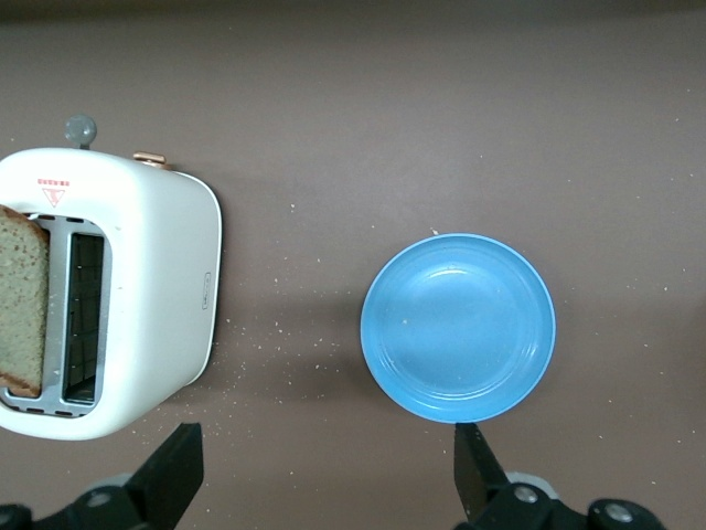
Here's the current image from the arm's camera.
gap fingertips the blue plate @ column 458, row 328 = 12.4 inches
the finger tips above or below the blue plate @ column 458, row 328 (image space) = below
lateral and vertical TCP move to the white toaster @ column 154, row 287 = left: 5.7 inches / up: 1.3 inches
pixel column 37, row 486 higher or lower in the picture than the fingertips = lower
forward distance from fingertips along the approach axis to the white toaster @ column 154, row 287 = 6.6 inches
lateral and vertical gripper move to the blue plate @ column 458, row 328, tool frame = right: 4.6 inches / down: 1.0 inches
